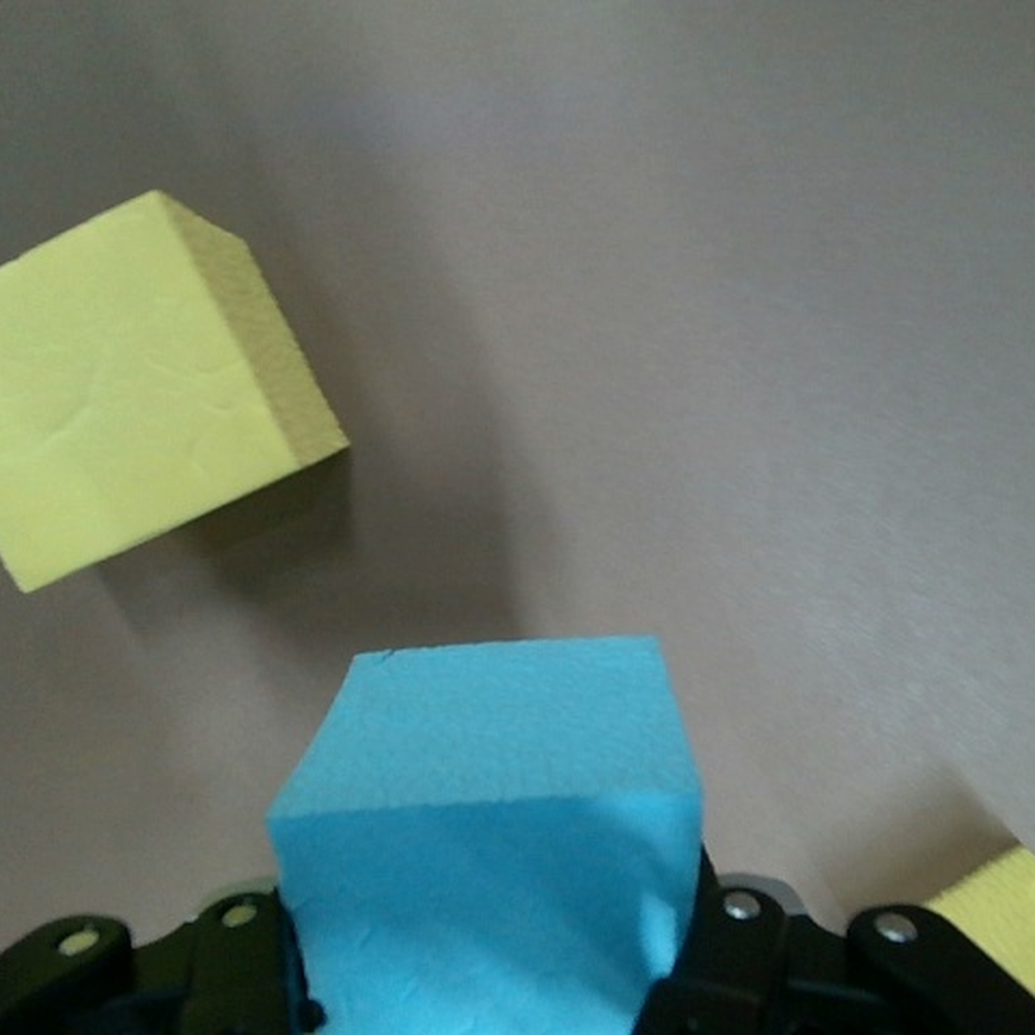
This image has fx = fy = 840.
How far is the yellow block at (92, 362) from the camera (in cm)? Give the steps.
True size ≈ 5.8 cm
Opposite edges: (38, 249), (171, 527)
Apparent size = √((171 − 38)² + (527 − 249)²) = 308 px
Distance = focal length × true size / apparent size = 840 × 5.8 / 308 = 15.8 cm
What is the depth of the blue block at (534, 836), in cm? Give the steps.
True size ≈ 5.7 cm
Opposite edges: (272, 836), (699, 836)
Apparent size = 699 − 272 = 427 px
Distance = focal length × true size / apparent size = 840 × 5.7 / 427 = 11.2 cm
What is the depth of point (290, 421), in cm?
17.6
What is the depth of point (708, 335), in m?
0.22
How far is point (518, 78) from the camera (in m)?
0.21
